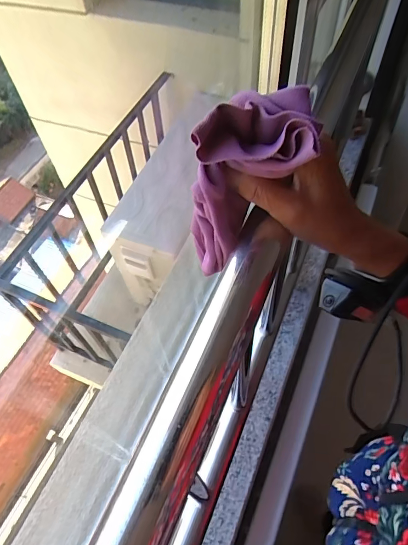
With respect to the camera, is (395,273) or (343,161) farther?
(343,161)

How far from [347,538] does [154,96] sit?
1.575m

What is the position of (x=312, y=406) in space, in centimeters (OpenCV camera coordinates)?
(22.6, 27.9, 81.7)

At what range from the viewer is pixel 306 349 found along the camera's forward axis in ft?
2.676

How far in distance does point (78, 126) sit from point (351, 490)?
91.23 inches

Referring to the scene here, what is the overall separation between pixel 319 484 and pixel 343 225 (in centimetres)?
111.5

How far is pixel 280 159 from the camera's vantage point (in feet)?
0.759

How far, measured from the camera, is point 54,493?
2.243 ft

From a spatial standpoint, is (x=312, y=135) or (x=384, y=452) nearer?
(x=312, y=135)

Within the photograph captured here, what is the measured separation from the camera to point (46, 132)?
242.1cm

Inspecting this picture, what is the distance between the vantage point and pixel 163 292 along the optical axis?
0.863m

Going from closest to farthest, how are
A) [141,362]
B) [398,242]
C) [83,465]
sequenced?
[398,242] < [83,465] < [141,362]

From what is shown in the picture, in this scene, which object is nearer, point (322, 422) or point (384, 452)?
point (384, 452)

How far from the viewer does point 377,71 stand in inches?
40.08

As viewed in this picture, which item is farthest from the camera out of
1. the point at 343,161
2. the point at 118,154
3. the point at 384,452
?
the point at 118,154

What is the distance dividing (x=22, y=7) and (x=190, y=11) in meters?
0.773

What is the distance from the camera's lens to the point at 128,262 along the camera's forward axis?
1.343m

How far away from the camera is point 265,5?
1.266ft

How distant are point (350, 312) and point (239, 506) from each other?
413 mm

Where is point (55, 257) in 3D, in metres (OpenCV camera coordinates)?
(-0.555, -0.054, 1.459)

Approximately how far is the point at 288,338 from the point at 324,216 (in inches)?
19.94

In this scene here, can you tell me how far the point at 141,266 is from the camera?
1.323m

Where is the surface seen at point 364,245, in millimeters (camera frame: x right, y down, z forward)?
(127, -21, 310)
